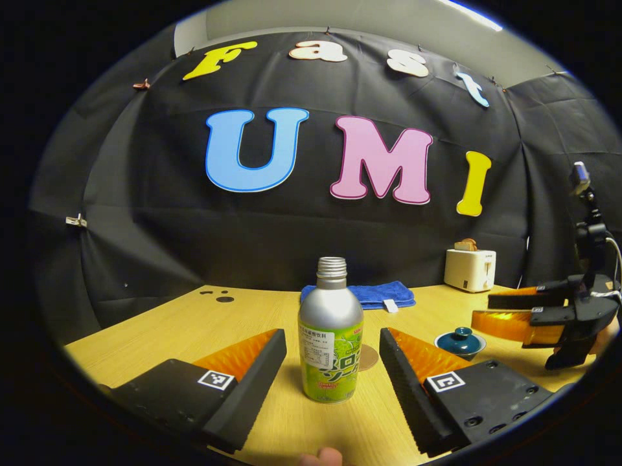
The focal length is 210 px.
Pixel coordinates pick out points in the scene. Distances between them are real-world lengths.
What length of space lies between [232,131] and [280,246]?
441mm

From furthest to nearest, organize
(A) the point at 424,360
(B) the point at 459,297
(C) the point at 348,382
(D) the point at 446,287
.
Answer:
(D) the point at 446,287
(B) the point at 459,297
(C) the point at 348,382
(A) the point at 424,360

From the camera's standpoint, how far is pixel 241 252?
0.616 metres

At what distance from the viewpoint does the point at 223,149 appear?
538 millimetres

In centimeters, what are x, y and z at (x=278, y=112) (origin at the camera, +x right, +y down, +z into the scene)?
(-11.5, -43.6, 54.6)

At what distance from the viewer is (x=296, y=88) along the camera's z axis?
0.546 m

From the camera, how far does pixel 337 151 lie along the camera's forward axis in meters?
0.582

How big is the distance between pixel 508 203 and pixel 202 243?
4.161 ft

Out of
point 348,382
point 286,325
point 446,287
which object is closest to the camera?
point 348,382

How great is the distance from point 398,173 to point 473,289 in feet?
1.741

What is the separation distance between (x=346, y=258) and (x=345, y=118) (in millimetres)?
528

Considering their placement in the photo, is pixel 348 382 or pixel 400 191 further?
pixel 400 191

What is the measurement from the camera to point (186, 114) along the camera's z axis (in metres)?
0.512

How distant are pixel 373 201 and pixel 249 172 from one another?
1.282ft

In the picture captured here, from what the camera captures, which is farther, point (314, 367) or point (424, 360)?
point (314, 367)

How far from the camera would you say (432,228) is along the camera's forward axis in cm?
63.8

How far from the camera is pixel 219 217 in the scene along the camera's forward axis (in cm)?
59.0

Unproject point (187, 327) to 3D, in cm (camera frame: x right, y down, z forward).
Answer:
(-27.1, 22.4, 33.5)

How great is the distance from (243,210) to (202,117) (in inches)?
16.27

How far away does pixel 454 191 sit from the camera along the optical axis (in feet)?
2.017

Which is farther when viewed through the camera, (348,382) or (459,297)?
(459,297)

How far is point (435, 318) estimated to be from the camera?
39.5 cm

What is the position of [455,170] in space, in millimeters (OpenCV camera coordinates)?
(540, -277, 603)
